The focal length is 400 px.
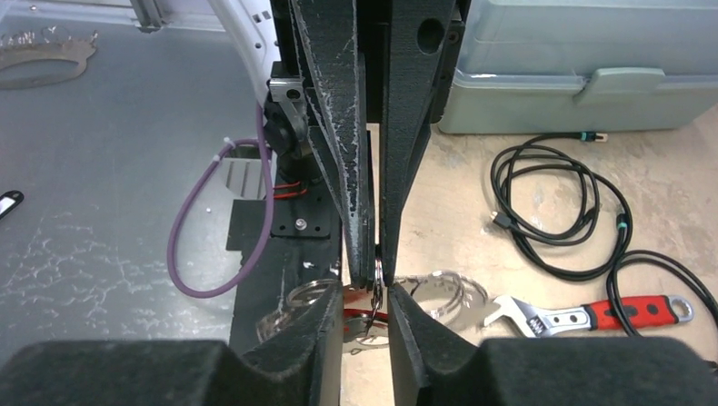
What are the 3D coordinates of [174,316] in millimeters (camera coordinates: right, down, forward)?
(-188, 116, 405)

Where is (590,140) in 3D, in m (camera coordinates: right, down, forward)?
(0.343, -0.093, 0.572)

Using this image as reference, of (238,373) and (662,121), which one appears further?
(662,121)

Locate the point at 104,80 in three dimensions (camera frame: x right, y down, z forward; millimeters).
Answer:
(-354, -171, 558)

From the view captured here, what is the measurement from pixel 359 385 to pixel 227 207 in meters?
0.25

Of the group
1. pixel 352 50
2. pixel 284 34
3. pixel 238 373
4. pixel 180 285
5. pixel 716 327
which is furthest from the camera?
pixel 716 327

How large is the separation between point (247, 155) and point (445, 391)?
49.7 cm

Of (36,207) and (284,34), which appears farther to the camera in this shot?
(36,207)

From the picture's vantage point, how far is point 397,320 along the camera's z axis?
0.10 metres

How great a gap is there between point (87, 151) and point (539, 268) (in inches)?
22.55

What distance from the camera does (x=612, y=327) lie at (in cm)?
42.3

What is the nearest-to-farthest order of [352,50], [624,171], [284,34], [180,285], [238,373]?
[238,373]
[352,50]
[284,34]
[180,285]
[624,171]

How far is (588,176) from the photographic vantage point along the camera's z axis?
54.1cm

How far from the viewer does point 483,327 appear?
420mm

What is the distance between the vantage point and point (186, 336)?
39.6cm

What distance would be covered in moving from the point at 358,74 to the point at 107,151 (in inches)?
19.36

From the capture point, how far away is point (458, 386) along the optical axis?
0.145 ft

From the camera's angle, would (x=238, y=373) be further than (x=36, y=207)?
No

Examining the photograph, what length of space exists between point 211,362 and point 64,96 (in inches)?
25.67

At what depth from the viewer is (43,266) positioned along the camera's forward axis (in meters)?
0.42

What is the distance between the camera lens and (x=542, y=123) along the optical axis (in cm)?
54.2

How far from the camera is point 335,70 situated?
0.12 meters

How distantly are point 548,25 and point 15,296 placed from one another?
24.26 inches
